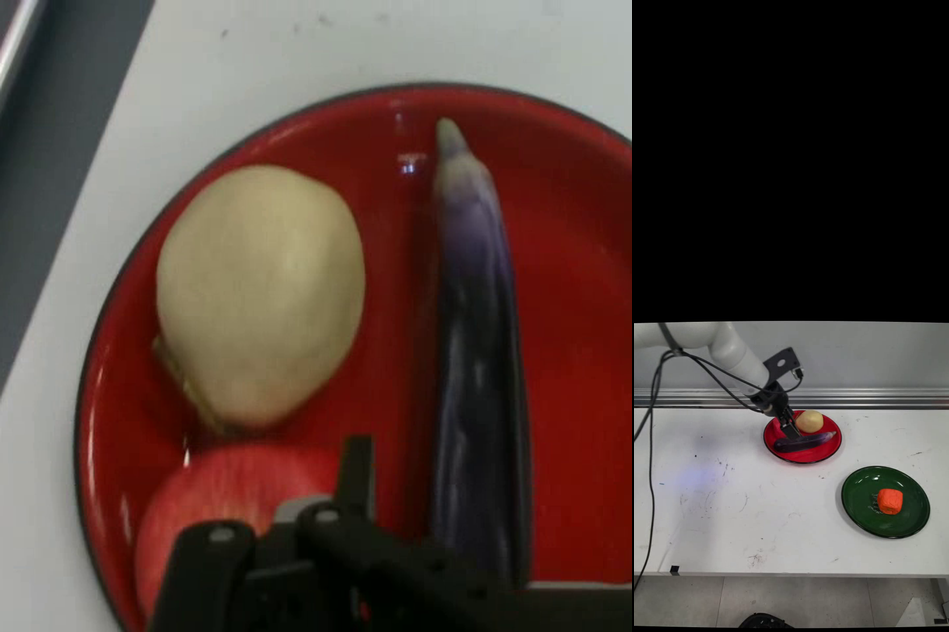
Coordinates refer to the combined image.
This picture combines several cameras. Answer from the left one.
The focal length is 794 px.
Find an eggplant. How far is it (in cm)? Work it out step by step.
Location: (475, 370)
Edge pixels: (442, 353), (521, 353)
Apparent size = 521 − 442 = 79 px
Actual size ≈ 2.8 cm
Distance = focal length × actual size ÷ apparent size = 794 × 2.8 ÷ 79 = 28.1 cm
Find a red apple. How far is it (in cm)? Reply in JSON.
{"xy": [203, 506], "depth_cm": 25.6}
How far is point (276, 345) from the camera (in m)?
0.276
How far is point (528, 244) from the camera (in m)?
0.318
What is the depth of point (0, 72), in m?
0.366
